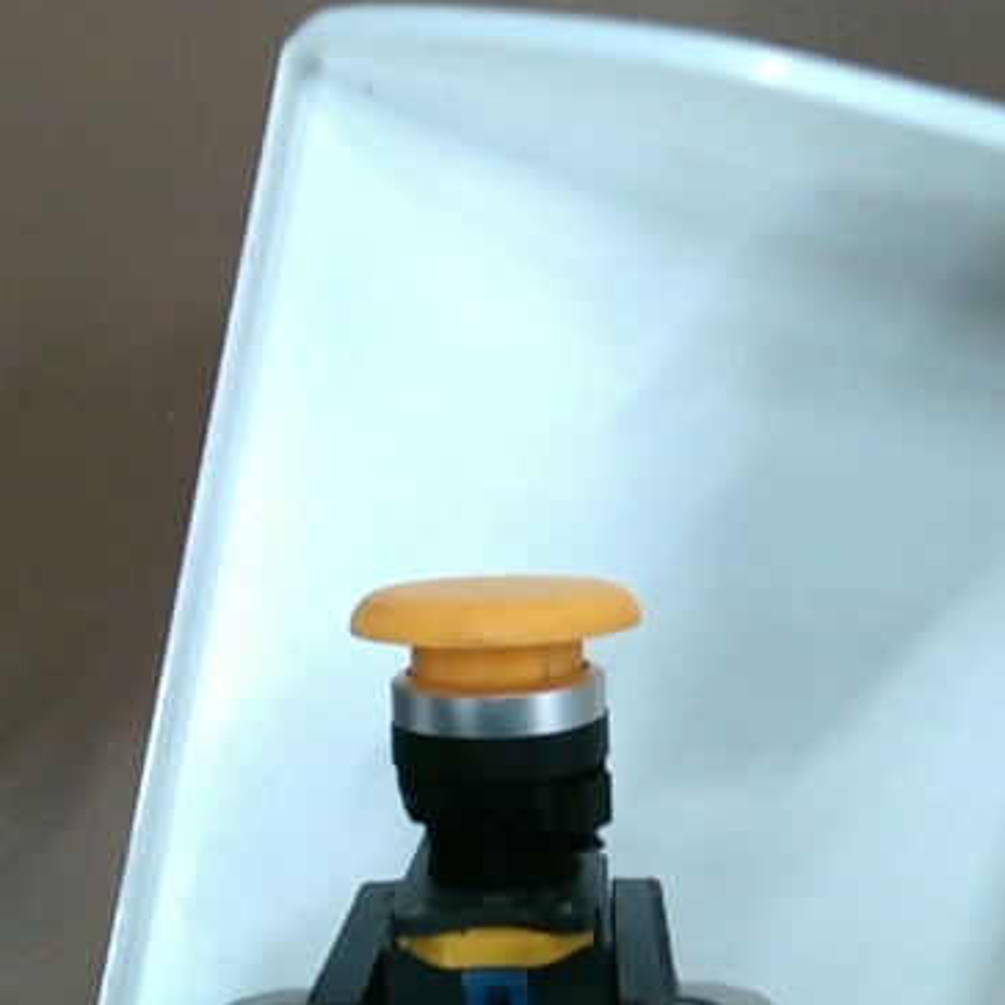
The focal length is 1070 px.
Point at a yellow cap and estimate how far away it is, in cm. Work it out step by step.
Position in the image: (481, 633)
Opposite edges: (360, 636), (592, 636)
Size in pixels = 592 - 360 = 232 px
Physical size ≈ 3.0 cm
Distance = focal length * physical size / size in pixels = 1070 * 3.0 / 232 = 13.8 cm
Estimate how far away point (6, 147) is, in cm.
41.3
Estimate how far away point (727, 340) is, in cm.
22.0
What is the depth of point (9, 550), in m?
0.444
